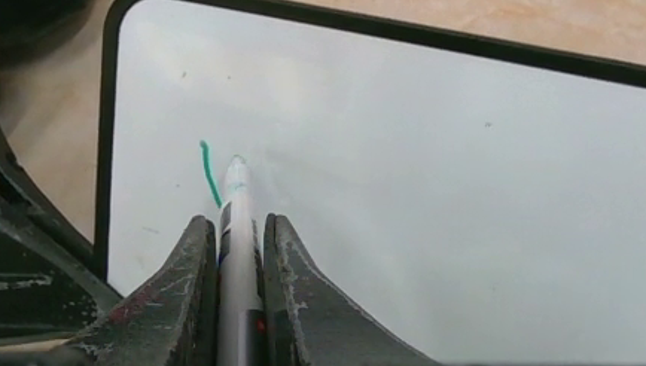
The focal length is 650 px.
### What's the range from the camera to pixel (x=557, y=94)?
18.0 cm, roughly.

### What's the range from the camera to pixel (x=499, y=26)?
45.5 cm, roughly.

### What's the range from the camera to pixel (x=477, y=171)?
19.4 cm, roughly.

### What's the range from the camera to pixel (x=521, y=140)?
18.7 cm, roughly.

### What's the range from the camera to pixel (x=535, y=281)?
20.0 cm, roughly.

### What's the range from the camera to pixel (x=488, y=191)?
19.5 cm, roughly.

